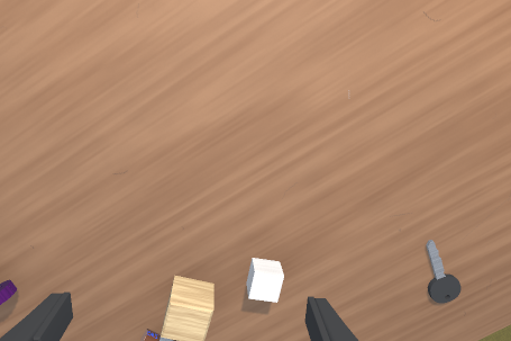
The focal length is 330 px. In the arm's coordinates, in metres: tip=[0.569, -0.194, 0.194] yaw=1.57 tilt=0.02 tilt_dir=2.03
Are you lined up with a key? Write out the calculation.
Key: pixel (440, 278)
Spot straight below the gripper: (202, 191)
Error right in the picture ≈ 0.173 m
Error up in the picture ≈ -0.065 m
Picture right, in the arm's axes = (cos(yaw), sin(yaw)) = (cos(1.57), sin(1.57)) = (0.001, 1.000)
Picture up, in the arm's axes = (-sin(yaw), cos(yaw)) = (-1.000, 0.001)
Move = error right * picture right + error up * picture up = 0.173 * (0.001, 1.000) + (-0.065) * (-1.000, 0.001) = (0.065, 0.173) m
Target = tip + move = (0.569, -0.194) + (0.065, 0.173) = (0.634, -0.021) m
Length of the move = sqrt(0.065^2 + 0.173^2) = 0.185 m
Lined up (within 0.02 m)? 0.185 >= 0.02, so no
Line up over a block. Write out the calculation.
Block: pixel (264, 279)
Spot straight below the gripper: (202, 191)
Error right in the picture ≈ 0.042 m
Error up in the picture ≈ -0.056 m
Picture right, in the arm's axes = (cos(yaw), sin(yaw)) = (cos(1.57), sin(1.57)) = (0.001, 1.000)
Picture up, in the arm's axes = (-sin(yaw), cos(yaw)) = (-1.000, 0.001)
Move = error right * picture right + error up * picture up = 0.042 * (0.001, 1.000) + (-0.056) * (-1.000, 0.001) = (0.056, 0.042) m
Target = tip + move = (0.569, -0.194) + (0.056, 0.042) = (0.625, -0.152) m
Length of the move = sqrt(0.056^2 + 0.042^2) = 0.070 m
Lined up already (within 0.02 m)? 0.070 >= 0.02, so no
